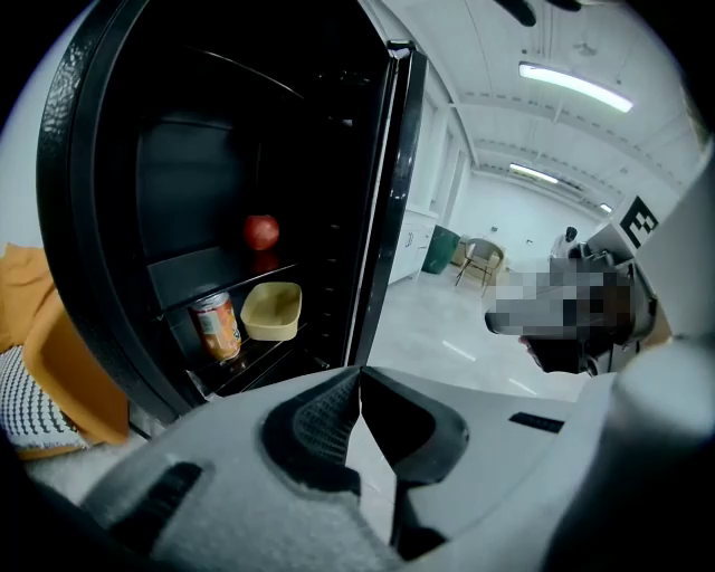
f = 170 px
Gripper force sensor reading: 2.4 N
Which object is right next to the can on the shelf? A pale yellow container is right next to the can.
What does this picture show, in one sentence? It shows a wide-angle view from a gripper facing an open black fridge-like cabinet with some food and drink items inside, in a bright white room.
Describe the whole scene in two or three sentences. A light grey gripper with dark jaws is in front of an open black cabinet that looks like a small fridge, with a few items on its shelves. To the left is some orange and patterned furniture or fabric. Behind it on the right is a bright white room with ceiling lights, a chair, a green bin and a partly pixelated dark object.
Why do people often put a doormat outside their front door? People use a doormat to wipe dirt and water off their shoes before going inside.
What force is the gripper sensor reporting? The gripper sensor is reporting 2.4 N.
What is the distance between the camera and the red apple at [263, 231]? Approximately 30 cm
